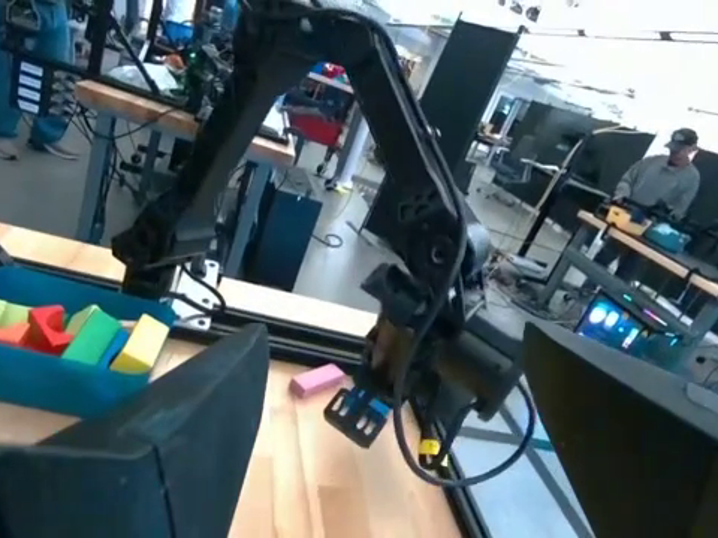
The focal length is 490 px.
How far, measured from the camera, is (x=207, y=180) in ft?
1.653

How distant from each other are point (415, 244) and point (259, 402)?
0.306m

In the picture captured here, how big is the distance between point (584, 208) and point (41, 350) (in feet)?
13.143

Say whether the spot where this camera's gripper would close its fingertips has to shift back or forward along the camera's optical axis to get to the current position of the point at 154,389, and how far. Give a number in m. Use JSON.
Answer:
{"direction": "back", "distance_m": 0.037}

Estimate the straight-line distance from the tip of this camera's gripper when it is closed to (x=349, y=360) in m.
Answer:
0.573

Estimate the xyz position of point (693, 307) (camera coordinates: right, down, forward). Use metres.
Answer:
(1.990, 0.227, 2.926)

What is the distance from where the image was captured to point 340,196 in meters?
4.751

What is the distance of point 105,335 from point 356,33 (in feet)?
1.159

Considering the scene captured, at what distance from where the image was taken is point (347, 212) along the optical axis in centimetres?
435.6

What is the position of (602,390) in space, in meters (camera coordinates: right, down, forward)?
(0.039, 0.020, 0.079)

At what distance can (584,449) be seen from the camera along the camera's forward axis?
0.084 meters

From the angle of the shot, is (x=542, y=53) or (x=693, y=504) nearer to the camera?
(x=693, y=504)

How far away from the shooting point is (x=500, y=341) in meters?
0.397

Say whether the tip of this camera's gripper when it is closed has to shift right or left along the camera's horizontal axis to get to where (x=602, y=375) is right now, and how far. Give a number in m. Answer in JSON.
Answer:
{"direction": "right", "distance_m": 0.032}

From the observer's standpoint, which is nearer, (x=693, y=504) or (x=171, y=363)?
(x=693, y=504)

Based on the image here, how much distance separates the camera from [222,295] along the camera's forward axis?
2.379 feet

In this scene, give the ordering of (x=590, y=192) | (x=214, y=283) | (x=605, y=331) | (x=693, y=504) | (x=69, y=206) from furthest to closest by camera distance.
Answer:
(x=590, y=192)
(x=605, y=331)
(x=69, y=206)
(x=214, y=283)
(x=693, y=504)

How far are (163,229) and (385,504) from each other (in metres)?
0.368

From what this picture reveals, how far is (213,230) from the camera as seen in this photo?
1.832ft

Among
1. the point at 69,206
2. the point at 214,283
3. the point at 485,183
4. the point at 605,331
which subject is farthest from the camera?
the point at 485,183

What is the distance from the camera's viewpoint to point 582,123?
394.6cm

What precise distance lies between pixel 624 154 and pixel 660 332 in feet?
5.085

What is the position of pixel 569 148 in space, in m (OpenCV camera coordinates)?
(1.719, -0.988, 3.996)

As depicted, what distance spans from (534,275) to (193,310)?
3.888 meters

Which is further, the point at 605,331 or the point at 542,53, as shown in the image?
the point at 542,53

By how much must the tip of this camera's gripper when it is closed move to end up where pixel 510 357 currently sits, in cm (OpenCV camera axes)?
(11.6, 5.4, 28.6)

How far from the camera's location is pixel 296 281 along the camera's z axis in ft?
8.979
